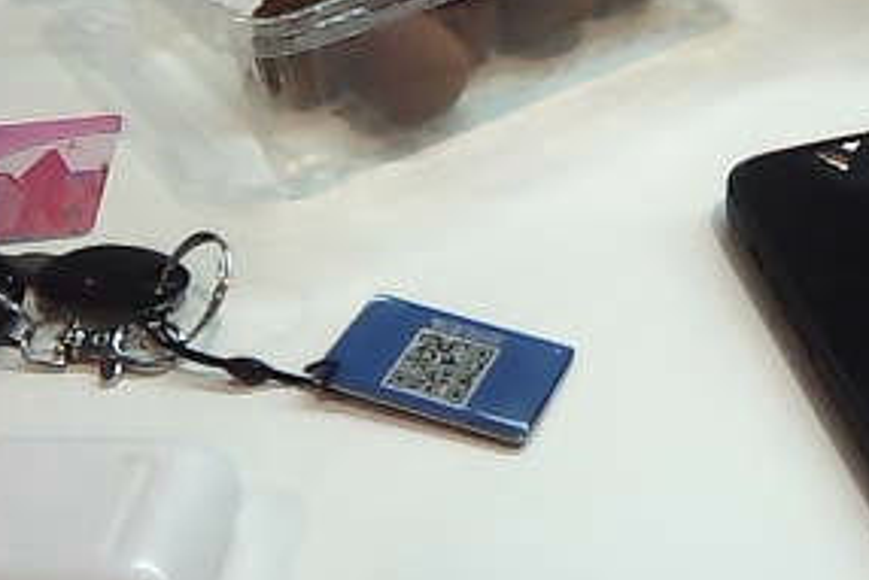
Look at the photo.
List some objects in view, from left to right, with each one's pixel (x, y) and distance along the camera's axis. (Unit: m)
- brown round fruit: [414, 68], 0.349 m
- blue key tag: [484, 381], 0.291 m

